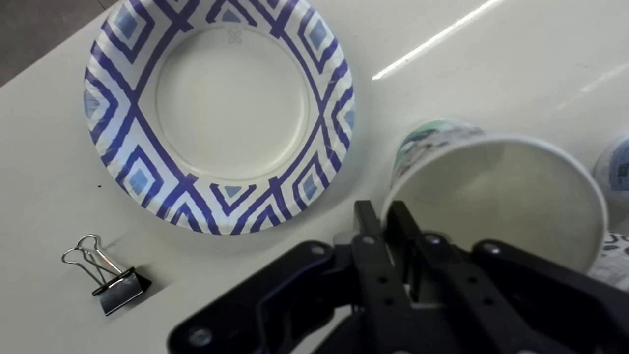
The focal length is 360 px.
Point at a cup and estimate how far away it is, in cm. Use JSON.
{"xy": [485, 185], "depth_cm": 19.4}
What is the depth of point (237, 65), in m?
0.229
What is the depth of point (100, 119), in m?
0.202
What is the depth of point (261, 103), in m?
0.236
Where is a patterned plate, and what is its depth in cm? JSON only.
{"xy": [219, 94], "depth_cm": 23.3}
